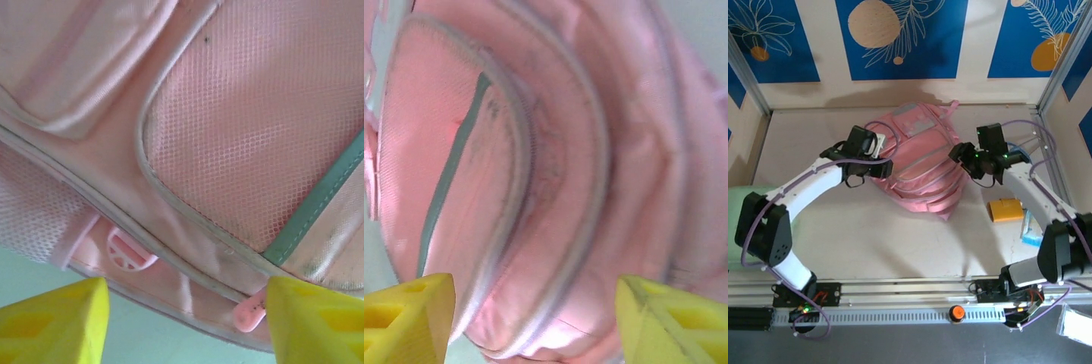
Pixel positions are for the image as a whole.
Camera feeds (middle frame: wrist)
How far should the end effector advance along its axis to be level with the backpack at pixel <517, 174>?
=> Approximately 54 mm.
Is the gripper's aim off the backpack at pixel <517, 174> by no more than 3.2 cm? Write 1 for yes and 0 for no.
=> 1
